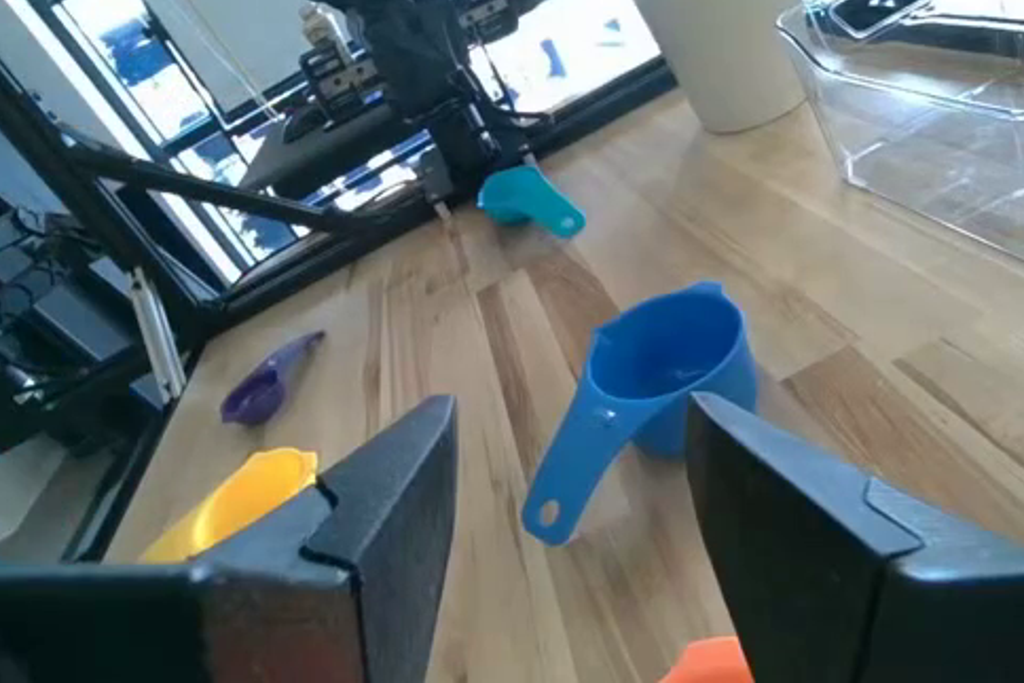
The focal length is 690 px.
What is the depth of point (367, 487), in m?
0.072
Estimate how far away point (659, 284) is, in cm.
44.4
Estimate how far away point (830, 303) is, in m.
0.354
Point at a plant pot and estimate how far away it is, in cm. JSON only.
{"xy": [709, 3], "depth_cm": 50.1}
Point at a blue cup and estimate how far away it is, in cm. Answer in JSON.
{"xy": [667, 354], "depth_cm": 35.0}
